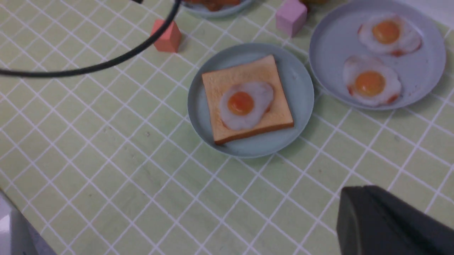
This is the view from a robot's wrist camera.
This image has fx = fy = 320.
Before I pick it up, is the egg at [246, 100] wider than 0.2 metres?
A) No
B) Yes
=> A)
